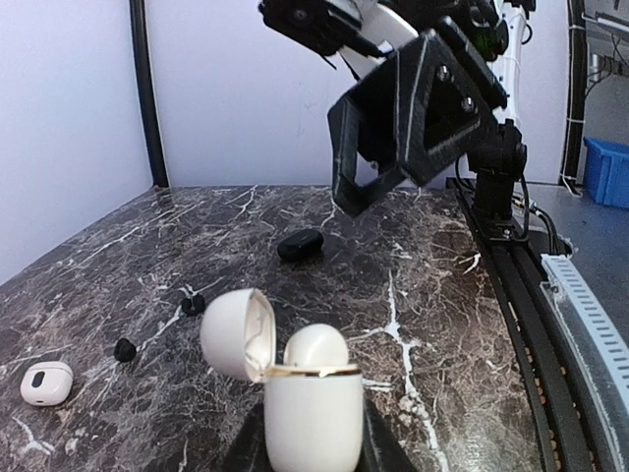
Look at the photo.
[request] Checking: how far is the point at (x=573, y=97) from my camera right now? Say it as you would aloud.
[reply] Five hundred ten millimetres.
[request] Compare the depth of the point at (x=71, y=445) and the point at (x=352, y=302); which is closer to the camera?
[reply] The point at (x=71, y=445).
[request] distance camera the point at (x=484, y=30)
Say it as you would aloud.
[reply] Two hundred twenty millimetres.
